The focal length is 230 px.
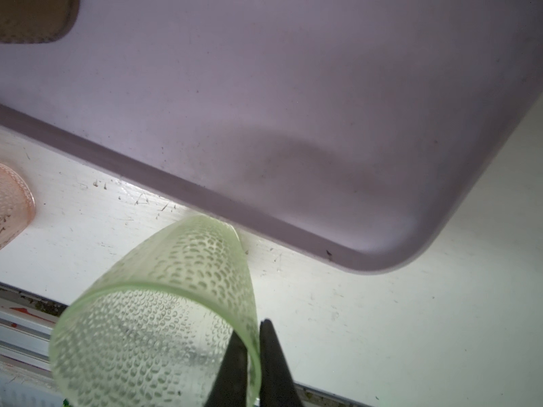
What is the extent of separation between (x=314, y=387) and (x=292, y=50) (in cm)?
23.2

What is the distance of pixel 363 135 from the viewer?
0.119m

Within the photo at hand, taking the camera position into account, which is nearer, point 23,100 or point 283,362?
point 283,362

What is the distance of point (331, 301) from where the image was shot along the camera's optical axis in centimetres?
16.4

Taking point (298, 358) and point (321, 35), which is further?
point (298, 358)

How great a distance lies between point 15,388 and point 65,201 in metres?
0.235

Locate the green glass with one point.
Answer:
(155, 317)

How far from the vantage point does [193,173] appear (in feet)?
0.425

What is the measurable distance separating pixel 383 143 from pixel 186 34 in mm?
109

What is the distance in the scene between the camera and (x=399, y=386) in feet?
0.625

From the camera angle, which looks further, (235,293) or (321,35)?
(321,35)

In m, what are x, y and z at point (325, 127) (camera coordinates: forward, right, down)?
(0.118, 0.027, -0.036)

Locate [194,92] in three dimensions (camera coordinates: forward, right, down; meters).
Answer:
(0.113, -0.039, -0.053)

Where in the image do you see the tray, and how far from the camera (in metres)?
(281, 105), 0.115 metres

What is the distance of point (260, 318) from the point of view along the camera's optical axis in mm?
173

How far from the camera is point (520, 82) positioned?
0.108m

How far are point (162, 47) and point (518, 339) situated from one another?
0.272 metres

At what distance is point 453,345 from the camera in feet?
0.562

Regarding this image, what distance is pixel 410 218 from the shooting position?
0.135m
